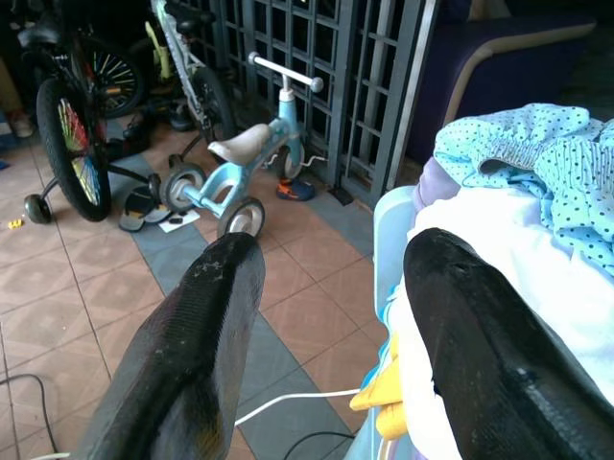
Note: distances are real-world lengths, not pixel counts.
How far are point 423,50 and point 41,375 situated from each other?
1.239 m

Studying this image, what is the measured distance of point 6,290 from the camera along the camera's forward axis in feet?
3.337

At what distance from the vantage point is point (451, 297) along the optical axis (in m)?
0.075

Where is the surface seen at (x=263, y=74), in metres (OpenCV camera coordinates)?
(-0.176, -0.576, 1.434)

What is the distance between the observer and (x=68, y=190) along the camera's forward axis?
1.004 meters

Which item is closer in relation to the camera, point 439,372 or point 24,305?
point 439,372

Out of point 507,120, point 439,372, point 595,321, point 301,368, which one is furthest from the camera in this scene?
point 301,368

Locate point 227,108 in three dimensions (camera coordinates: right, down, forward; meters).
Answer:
(-0.263, -0.384, 1.229)

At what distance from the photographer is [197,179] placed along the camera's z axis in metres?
1.197

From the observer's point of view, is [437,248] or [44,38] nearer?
[437,248]

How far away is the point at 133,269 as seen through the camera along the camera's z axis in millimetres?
1085

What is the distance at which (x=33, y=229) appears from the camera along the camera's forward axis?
1173 mm

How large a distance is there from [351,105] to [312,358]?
2.425 ft

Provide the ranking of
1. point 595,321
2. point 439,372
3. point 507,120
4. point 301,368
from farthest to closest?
point 301,368
point 507,120
point 595,321
point 439,372

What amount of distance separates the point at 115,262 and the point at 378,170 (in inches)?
31.76

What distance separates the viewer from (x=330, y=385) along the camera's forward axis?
0.878m

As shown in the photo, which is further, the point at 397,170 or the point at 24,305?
the point at 397,170

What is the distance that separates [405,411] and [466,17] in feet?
4.492

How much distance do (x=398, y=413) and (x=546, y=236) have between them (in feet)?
0.485

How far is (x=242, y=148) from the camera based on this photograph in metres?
1.097

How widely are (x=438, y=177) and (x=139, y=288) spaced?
3.051ft

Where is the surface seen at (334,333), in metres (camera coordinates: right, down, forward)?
(0.058, 0.256, 0.966)

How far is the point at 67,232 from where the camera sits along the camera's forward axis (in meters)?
1.171
